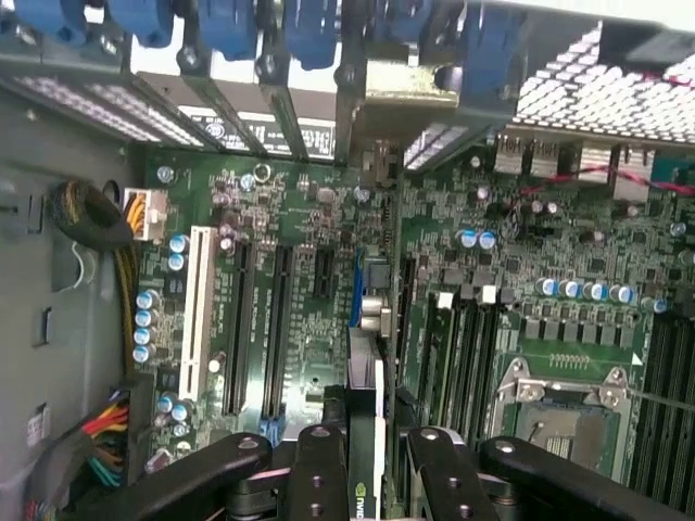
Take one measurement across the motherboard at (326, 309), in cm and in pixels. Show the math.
Physical span ≈ 27.2 cm
Edge pixels: (138, 305), (654, 317)
Apparent span = √((654 − 138)² + (317 − 305)²) = 516 px
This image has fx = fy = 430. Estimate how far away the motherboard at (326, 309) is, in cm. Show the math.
Distance from the camera = focal length × physical span / apparent span = 430 × 27.2 / 516 = 22.7 cm
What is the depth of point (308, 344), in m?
0.224
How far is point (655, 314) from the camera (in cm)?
22.8
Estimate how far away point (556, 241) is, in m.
0.225
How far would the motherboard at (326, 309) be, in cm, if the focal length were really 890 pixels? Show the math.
Distance from the camera = focal length × physical span / apparent span = 890 × 27.2 / 516 = 46.9 cm
